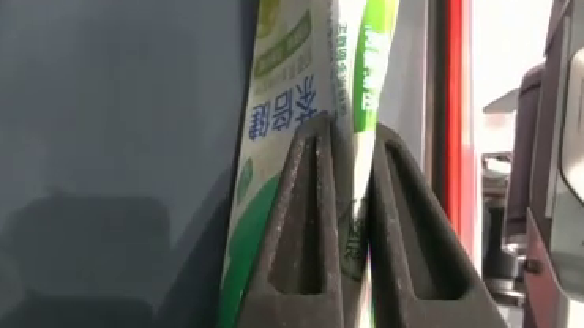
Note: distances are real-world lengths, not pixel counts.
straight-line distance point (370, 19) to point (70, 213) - 11 centimetres
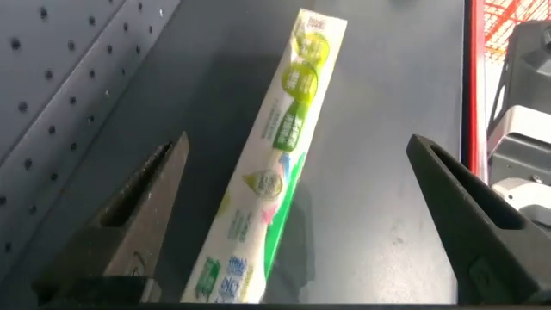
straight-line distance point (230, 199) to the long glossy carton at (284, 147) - 4 centimetres
